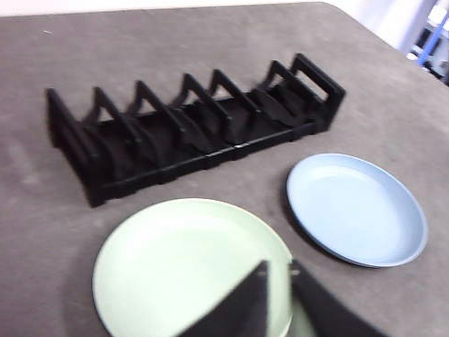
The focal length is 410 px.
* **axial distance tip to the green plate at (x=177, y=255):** 291 mm.
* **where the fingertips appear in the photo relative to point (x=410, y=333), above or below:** Above.
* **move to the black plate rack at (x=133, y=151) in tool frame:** Left: 162 mm / down: 49 mm / forward: 340 mm.
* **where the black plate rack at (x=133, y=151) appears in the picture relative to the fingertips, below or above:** Above.
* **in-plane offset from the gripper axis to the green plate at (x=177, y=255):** Left: 111 mm / down: 153 mm.
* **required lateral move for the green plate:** Left.
